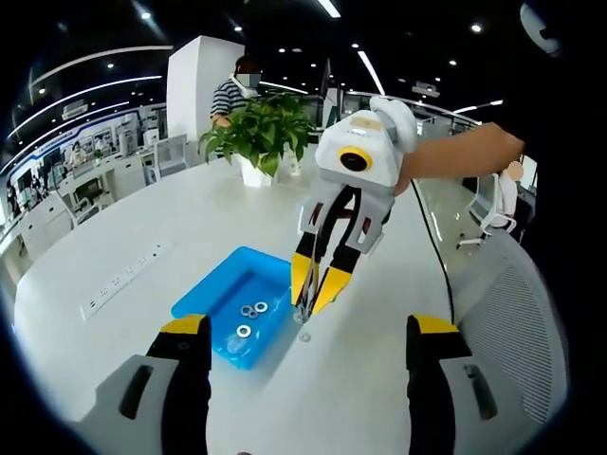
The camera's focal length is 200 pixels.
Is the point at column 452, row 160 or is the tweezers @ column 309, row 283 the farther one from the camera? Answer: point at column 452, row 160
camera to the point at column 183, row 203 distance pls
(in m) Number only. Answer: 0.579
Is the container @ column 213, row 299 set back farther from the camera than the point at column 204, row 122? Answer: no
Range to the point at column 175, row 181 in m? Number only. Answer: 0.782
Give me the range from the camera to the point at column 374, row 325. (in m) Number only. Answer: 0.258
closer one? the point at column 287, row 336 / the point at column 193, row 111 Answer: point at column 287, row 336
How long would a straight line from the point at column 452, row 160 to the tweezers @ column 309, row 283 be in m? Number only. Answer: 0.250
